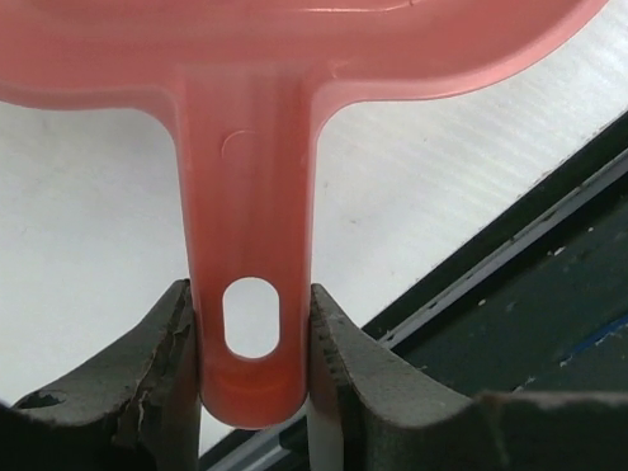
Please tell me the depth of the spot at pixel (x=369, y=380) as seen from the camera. Estimated at 8.2 cm.
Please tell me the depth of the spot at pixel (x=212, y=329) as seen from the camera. Estimated at 11.8 cm.
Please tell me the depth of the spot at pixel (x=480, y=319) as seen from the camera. Estimated at 26.1 cm.
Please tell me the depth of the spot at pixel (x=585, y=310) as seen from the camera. Estimated at 25.7 cm.
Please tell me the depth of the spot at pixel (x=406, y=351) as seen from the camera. Estimated at 27.7 cm.
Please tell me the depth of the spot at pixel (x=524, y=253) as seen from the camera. Estimated at 23.7 cm.
